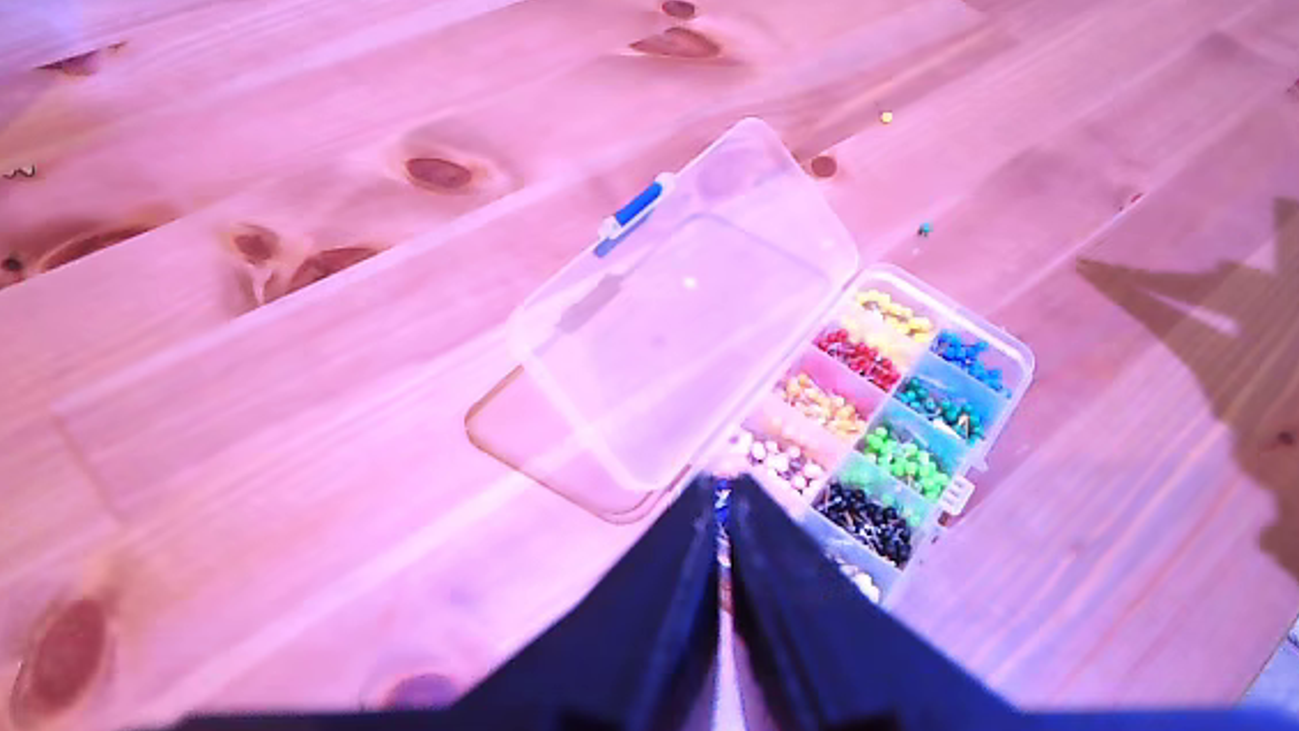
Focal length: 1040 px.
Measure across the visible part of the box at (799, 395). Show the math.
Actual size ~ 12.9 cm
Edges: (602, 227), (938, 514)
Size in pixels = sqrt((938 - 602)**2 + (514 - 227)**2) = 442 px
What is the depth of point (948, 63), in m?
0.477
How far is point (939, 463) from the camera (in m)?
0.320
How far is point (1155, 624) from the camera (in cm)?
30.7
